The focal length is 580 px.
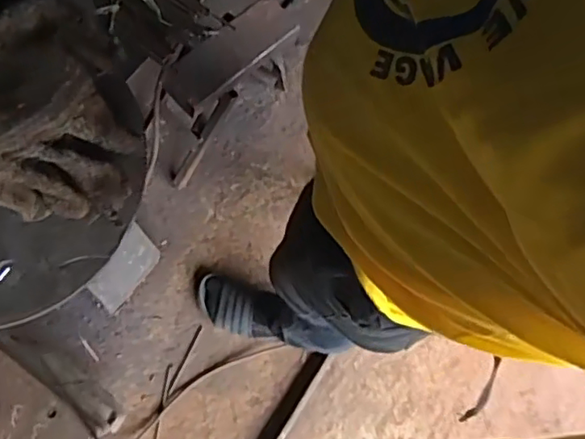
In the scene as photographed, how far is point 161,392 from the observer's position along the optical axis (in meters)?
1.182

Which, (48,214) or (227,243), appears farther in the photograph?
(227,243)

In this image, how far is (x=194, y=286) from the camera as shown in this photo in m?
1.251

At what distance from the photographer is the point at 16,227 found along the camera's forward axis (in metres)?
0.381

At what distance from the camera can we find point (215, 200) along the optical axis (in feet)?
4.320

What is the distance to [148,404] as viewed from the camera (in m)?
1.170

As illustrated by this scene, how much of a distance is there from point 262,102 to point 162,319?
570 millimetres

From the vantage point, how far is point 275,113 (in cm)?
141.1

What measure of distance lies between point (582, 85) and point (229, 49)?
3.146 feet

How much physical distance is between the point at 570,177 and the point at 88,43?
28.1 cm

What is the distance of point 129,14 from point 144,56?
7.7 cm

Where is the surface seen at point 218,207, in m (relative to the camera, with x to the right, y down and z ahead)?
(-0.174, -0.027, 1.316)

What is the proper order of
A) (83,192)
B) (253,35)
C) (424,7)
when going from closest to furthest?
(424,7) < (83,192) < (253,35)

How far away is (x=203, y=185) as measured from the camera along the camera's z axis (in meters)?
1.322

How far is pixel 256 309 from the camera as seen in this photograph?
1203mm

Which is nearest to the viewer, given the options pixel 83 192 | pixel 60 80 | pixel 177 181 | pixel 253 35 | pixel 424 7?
pixel 424 7

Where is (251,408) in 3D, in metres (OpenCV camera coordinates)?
(-0.093, 0.385, 1.220)

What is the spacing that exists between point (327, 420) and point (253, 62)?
29.51 inches

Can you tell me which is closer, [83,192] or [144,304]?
[83,192]

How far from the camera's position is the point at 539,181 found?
204 millimetres

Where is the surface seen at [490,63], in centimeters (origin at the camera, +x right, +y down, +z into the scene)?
(7.1, -5.9, 23.2)

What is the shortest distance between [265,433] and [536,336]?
0.981 metres
